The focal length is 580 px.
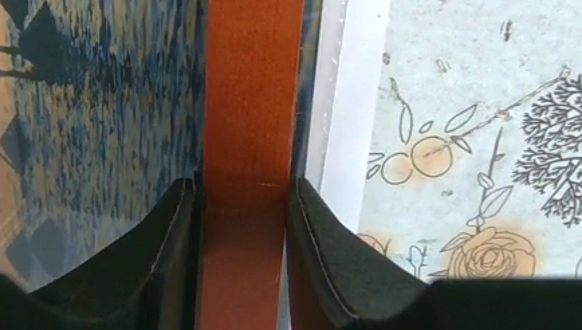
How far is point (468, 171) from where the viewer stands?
6.53 inches

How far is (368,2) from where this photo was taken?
0.470 feet

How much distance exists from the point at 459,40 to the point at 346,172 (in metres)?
0.05

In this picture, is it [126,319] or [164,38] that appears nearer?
[126,319]

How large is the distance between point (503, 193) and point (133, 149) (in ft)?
0.34

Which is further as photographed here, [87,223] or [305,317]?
[87,223]

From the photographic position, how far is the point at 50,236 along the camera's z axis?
16.7 cm

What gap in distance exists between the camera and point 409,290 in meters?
0.08

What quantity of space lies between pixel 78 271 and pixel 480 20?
113 mm

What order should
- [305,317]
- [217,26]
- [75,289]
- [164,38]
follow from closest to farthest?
1. [75,289]
2. [305,317]
3. [217,26]
4. [164,38]

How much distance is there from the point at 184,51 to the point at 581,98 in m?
0.11

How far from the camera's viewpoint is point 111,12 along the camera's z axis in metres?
0.14

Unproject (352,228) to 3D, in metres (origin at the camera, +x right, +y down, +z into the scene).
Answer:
(0.018, 0.018, 0.173)

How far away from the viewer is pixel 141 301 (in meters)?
0.07

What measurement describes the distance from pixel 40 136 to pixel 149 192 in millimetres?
33

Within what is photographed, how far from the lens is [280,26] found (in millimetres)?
122

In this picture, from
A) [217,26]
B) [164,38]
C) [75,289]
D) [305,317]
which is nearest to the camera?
[75,289]

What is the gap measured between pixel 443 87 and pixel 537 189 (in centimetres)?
4.3

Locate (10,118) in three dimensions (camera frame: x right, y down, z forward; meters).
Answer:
(-0.076, -0.012, 0.151)

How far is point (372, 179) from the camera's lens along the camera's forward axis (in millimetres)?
167

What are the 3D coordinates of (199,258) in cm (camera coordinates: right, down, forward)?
(-2.0, 1.9, 12.3)

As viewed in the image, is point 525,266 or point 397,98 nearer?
point 397,98

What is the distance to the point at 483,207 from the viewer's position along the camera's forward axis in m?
0.17
